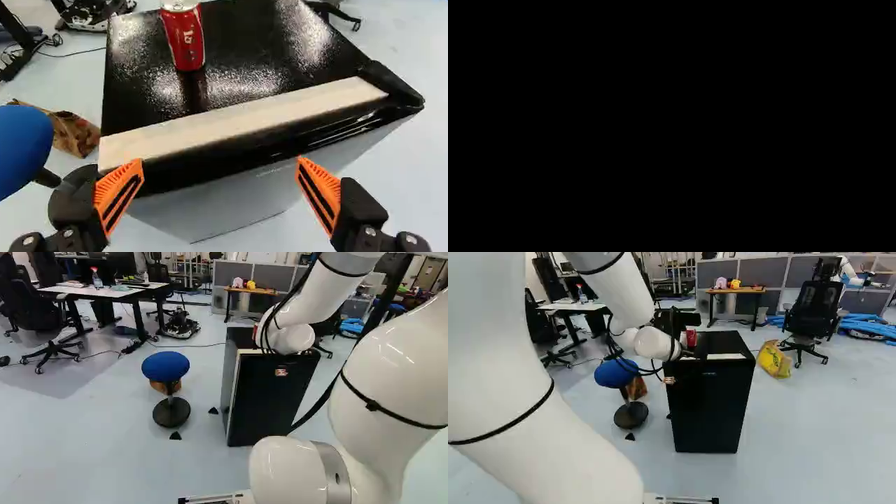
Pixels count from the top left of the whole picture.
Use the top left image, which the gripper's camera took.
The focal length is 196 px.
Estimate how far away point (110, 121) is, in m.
0.289
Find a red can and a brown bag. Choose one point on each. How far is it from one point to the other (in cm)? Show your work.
Red can: pixel (184, 34), depth ≈ 28.6 cm
Brown bag: pixel (70, 130), depth ≈ 95.5 cm
Offset across the image ≈ 69.6 cm
Depth offset = 95.5 - 28.6 = 66.9 cm
Straight-line distance = √(offset across the image² + depth offset²) = √(69.6² + 66.9²) = 96.5 cm
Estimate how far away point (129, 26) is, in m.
0.443
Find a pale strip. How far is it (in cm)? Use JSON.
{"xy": [242, 120], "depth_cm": 27.8}
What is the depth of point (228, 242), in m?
0.856
